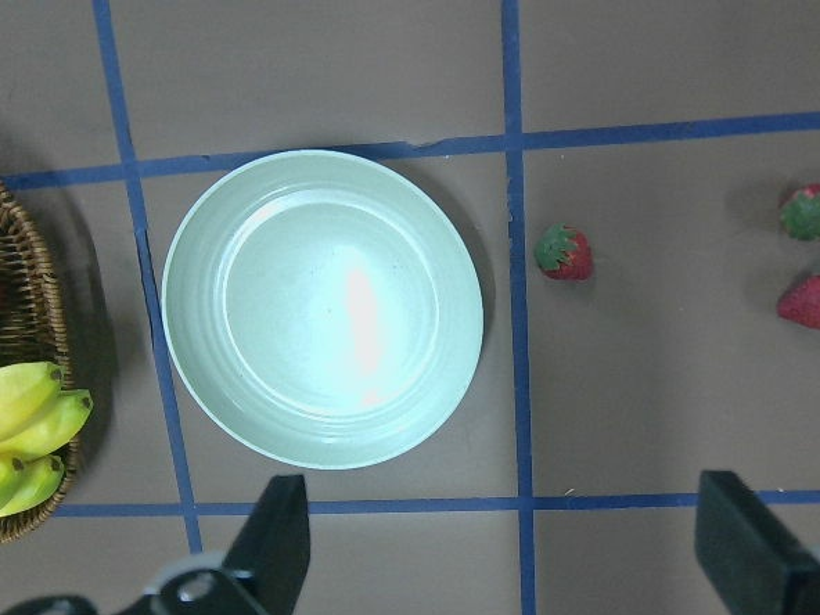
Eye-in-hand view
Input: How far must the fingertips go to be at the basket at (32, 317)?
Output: around 39.2 cm
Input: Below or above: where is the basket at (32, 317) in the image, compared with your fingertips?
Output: above
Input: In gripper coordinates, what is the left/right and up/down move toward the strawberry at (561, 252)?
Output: right by 4.4 cm and up by 3.9 cm
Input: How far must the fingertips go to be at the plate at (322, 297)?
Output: around 27.3 cm
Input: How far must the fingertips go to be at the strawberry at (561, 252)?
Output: around 22.9 cm
